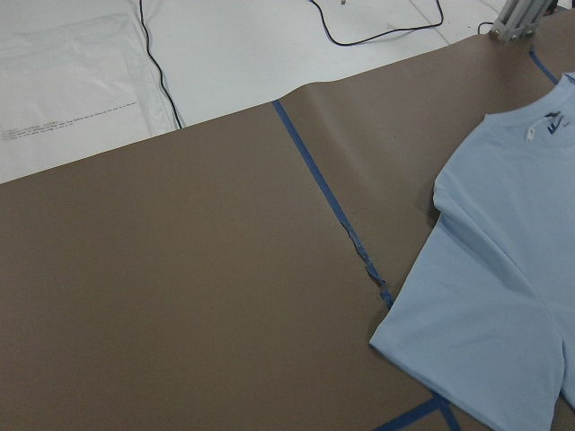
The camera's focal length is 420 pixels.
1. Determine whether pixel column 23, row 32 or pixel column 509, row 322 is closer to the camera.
Pixel column 509, row 322
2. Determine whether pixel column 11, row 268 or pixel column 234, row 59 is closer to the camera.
Pixel column 11, row 268
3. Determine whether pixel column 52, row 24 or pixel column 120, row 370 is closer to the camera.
Pixel column 120, row 370
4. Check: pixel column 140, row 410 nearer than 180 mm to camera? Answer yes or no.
No
